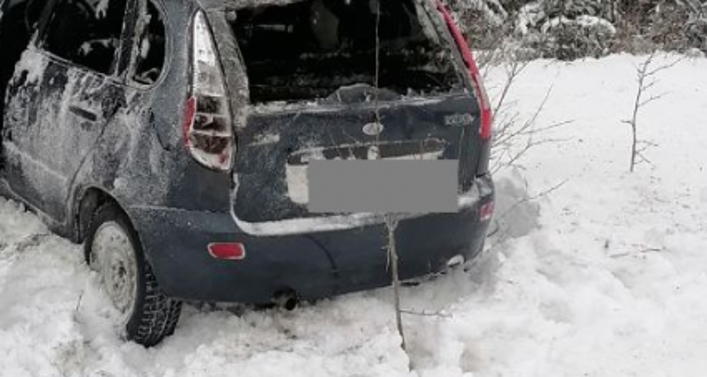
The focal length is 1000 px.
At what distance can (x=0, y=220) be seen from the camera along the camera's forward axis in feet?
18.5

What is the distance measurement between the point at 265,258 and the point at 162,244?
439 millimetres

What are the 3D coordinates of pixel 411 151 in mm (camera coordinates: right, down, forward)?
(254, -160, 4381)

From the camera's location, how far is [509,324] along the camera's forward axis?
15.0 feet

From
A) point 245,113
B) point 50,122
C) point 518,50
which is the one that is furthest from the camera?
point 518,50

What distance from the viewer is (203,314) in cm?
463

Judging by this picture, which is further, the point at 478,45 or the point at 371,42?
the point at 478,45

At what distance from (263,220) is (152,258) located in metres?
0.51

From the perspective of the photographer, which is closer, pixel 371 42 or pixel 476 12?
pixel 371 42

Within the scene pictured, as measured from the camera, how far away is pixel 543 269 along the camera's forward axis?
17.2 feet

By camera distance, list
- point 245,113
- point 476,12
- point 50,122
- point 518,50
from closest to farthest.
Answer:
1. point 245,113
2. point 50,122
3. point 518,50
4. point 476,12

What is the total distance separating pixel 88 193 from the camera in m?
4.75

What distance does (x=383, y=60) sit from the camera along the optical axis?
4591 millimetres

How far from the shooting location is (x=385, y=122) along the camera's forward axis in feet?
14.1

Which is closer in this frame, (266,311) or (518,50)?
(266,311)

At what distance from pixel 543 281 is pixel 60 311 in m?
2.32

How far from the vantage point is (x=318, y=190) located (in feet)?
13.8

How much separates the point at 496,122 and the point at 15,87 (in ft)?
11.7

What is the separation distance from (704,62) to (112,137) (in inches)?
270

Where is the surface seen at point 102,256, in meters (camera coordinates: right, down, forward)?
(-1.17, 0.32, 4.68)

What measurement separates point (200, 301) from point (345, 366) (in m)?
0.67

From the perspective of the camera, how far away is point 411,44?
465cm

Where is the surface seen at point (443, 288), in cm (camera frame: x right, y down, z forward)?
(45, 50, 500)
